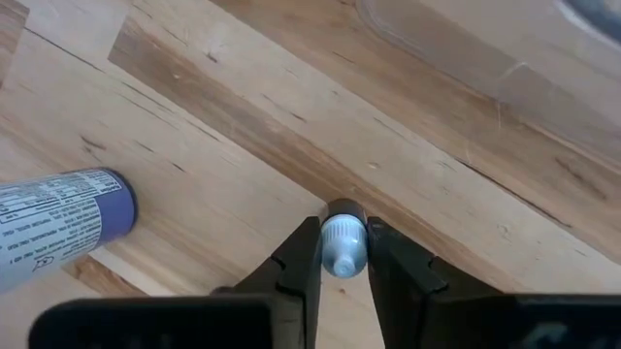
Of the two, pixel (x=32, y=247) and pixel (x=10, y=64), the one nearest the camera is pixel (x=32, y=247).
The distance from pixel (x=565, y=188) to the purple bottle at (x=58, y=223) is nineteen centimetres.
The camera depth at the purple bottle at (x=58, y=223) is eleven centimetres.
In camera coordinates, pixel (x=225, y=197) has a depth of fourteen centimetres.
Relative to the camera, pixel (x=147, y=40) sits at a depth of thirteen centimetres.
The direct distance between pixel (x=32, y=247) and pixel (x=10, y=64) works out to ten centimetres.
The segment joining pixel (x=318, y=61) and pixel (x=359, y=173) has a length of five centimetres.
The camera sees pixel (x=359, y=173) at a depth of thirteen centimetres.
